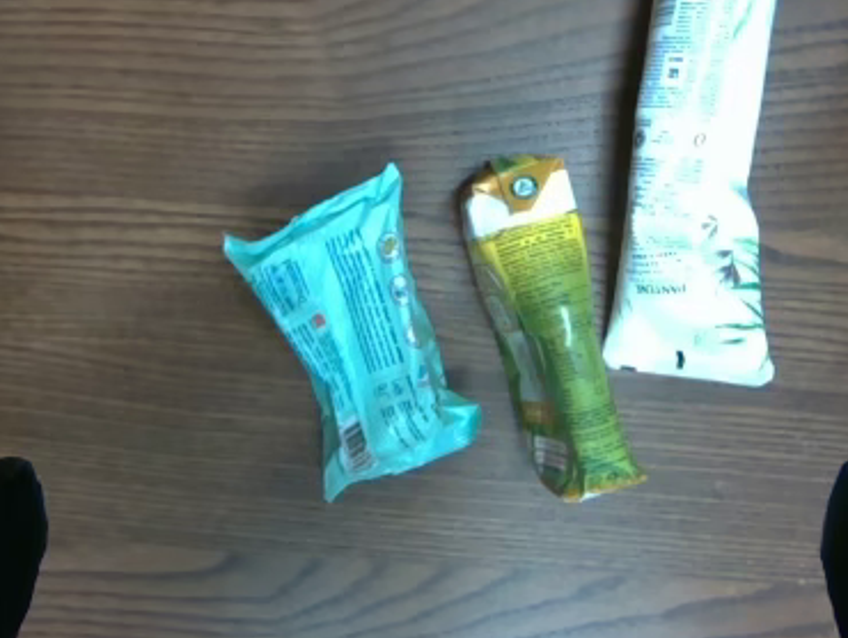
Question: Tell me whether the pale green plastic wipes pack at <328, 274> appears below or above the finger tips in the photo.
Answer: Above.

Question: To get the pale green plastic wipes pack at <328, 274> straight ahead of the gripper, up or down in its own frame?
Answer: Down.

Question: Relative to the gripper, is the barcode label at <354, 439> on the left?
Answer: yes

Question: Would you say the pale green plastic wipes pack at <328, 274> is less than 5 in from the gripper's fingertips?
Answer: no

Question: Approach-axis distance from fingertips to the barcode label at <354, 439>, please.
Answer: 17.8 cm forward.

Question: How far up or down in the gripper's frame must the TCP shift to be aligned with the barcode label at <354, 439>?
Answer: 14.5 cm down.

